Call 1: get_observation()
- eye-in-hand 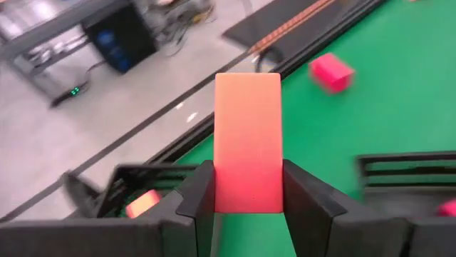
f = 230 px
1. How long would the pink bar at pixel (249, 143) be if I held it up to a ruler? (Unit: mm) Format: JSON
{"answer_mm": 60}
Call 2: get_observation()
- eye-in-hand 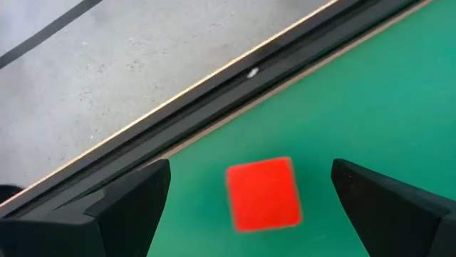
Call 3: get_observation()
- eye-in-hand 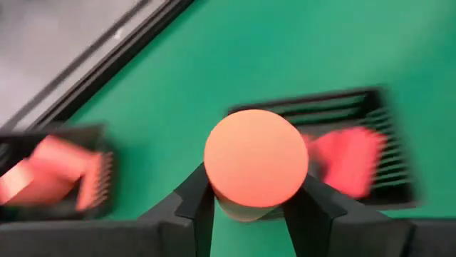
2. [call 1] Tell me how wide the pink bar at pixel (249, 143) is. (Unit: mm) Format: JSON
{"answer_mm": 29}
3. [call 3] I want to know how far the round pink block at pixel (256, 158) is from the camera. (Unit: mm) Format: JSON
{"answer_mm": 70}
